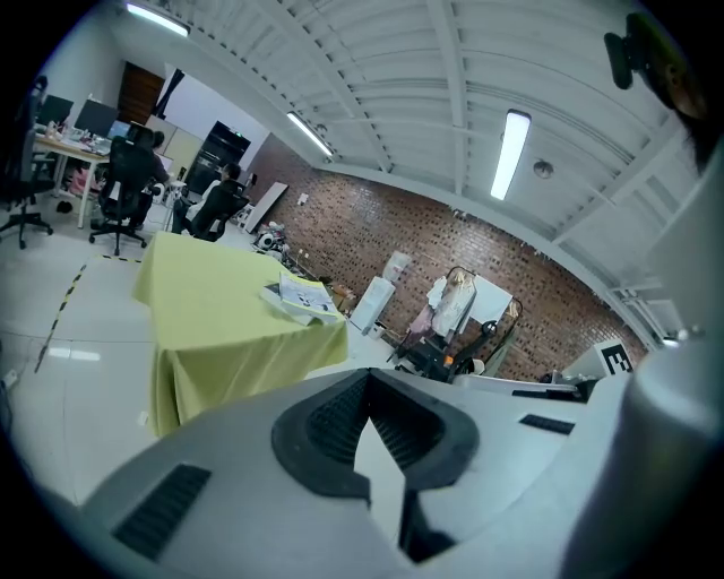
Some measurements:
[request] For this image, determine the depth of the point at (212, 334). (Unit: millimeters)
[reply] Approximately 270 mm.
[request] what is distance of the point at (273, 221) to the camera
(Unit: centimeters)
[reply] Approximately 447.0 cm.
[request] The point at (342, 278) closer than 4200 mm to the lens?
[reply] Yes.
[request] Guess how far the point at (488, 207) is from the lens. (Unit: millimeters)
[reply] Approximately 2329 mm.
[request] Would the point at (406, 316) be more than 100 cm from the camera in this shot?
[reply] Yes.
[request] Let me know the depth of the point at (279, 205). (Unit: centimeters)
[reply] Approximately 446.9 cm.
